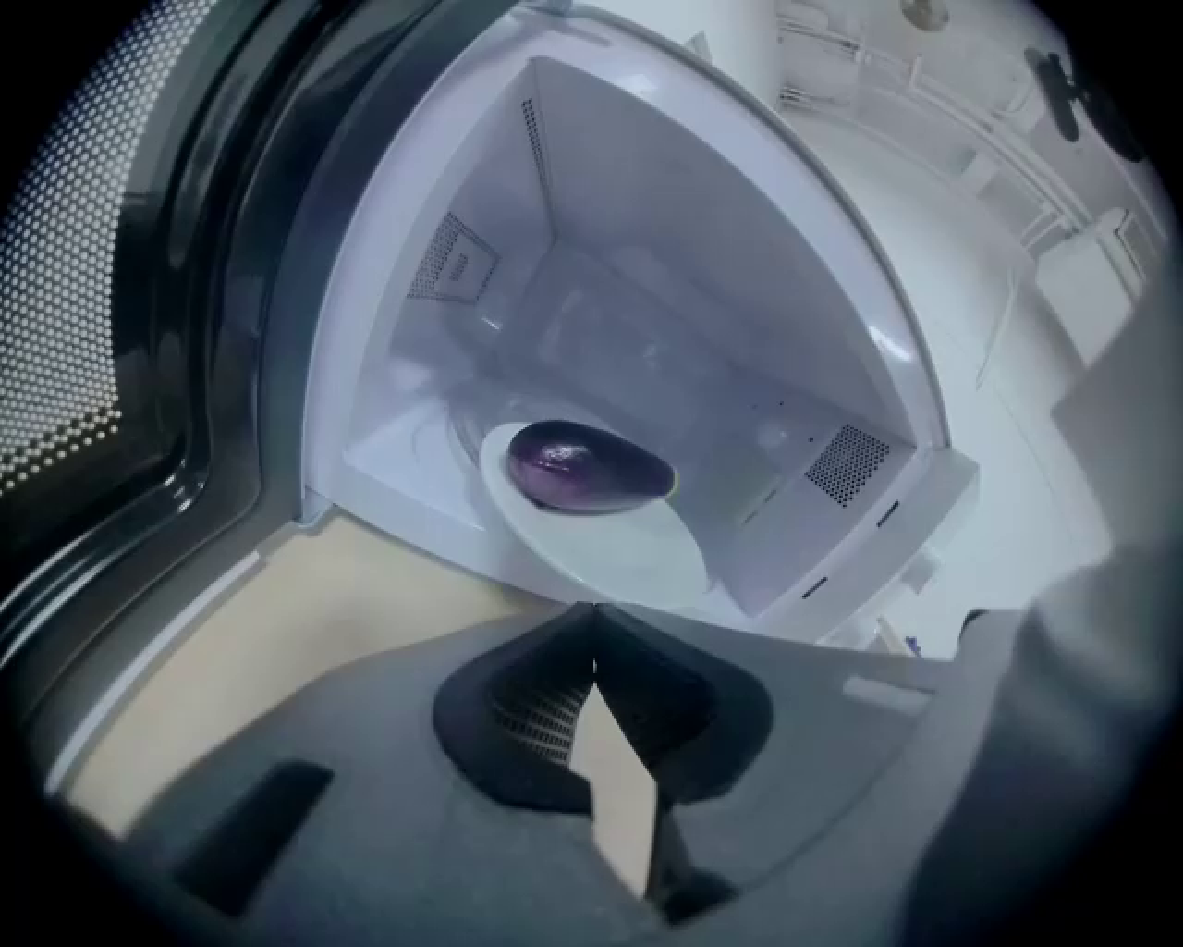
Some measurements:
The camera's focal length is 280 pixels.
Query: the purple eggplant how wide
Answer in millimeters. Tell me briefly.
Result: Around 46 millimetres, I'd say.
